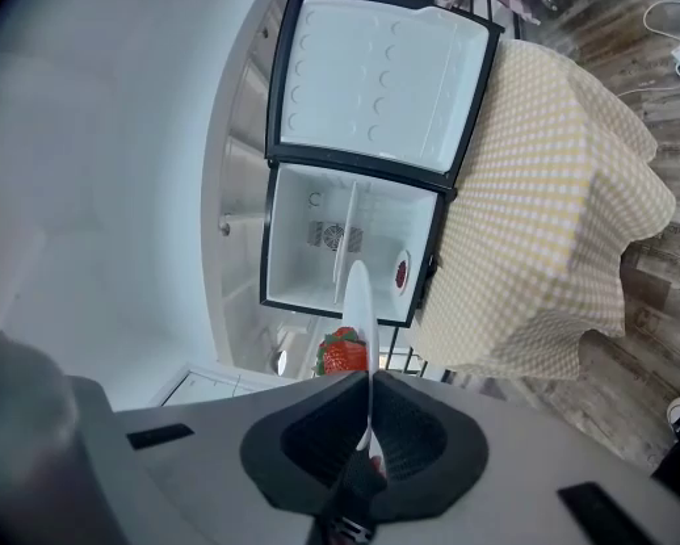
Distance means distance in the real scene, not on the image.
Can you measure point column 255, row 154 to point column 431, row 346? Around 461.8 centimetres.
Point column 431, row 346 is less than 70 centimetres from camera, true? (Y/N) Y.
Please verify whether the lens is less than 32 centimetres from point column 355, row 238. (Y/N) N.
Give me the direct distance from point column 457, row 247 to point column 369, row 91. Around 39.9 centimetres.
How far from point column 355, row 238 is point column 254, row 122? Around 415.7 centimetres.
How far is point column 255, row 154 from me, looking through this camera? Around 369.5 centimetres.
Could you estimate how far point column 457, row 247 is from the camera? Around 41.5 centimetres.
